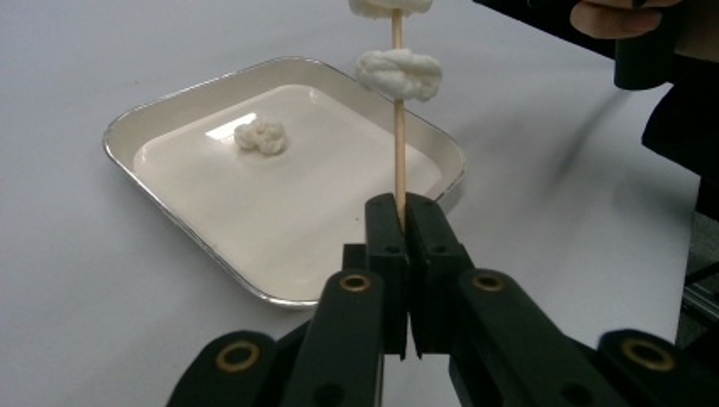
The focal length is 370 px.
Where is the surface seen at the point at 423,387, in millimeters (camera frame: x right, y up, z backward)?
(24, -71, -141)

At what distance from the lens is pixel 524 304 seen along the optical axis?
0.062m

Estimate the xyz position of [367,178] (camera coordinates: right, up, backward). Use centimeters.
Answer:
(0.4, 1.4, -21.1)

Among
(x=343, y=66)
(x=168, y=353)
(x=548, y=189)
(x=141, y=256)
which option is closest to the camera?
(x=168, y=353)

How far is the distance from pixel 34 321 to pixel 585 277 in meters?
0.245

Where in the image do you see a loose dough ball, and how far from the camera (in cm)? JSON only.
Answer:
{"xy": [263, 138], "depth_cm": 20.4}

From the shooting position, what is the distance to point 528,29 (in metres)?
0.441

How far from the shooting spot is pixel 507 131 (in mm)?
278

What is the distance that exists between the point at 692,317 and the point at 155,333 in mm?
1234

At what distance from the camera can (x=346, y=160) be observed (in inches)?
8.60

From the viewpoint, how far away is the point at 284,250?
17.0 cm

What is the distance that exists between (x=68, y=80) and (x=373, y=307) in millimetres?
265

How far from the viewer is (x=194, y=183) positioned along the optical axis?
0.614ft

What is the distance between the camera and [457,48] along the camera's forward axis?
367mm

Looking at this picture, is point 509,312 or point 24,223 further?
point 24,223

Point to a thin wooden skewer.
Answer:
(399, 128)

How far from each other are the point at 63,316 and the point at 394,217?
0.434 ft

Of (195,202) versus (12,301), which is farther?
(195,202)

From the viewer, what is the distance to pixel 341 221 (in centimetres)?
18.7
